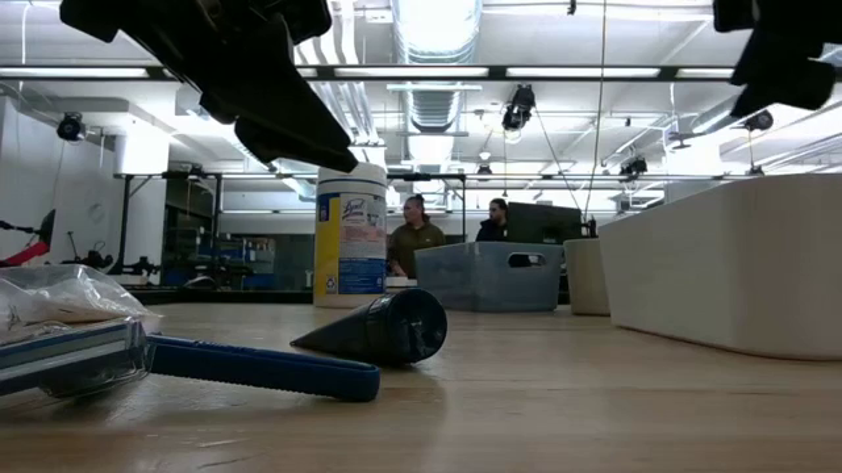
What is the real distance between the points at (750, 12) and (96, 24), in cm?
55.2
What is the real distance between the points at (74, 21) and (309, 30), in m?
0.15
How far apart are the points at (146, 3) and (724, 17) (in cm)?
49.0
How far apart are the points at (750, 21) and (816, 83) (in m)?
0.09
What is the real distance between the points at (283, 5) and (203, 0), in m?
0.08
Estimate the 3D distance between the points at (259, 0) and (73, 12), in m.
0.13
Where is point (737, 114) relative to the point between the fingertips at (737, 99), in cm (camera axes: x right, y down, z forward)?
1.0, 1.0, 1.4
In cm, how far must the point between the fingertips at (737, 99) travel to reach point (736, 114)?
2.0
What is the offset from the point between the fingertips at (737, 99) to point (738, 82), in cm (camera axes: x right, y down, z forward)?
-1.2, -0.8, -1.8
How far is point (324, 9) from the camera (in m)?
0.31
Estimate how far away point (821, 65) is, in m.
0.40
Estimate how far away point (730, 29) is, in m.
0.43
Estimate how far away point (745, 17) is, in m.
0.41
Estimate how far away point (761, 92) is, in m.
0.38
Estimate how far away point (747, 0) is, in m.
0.40
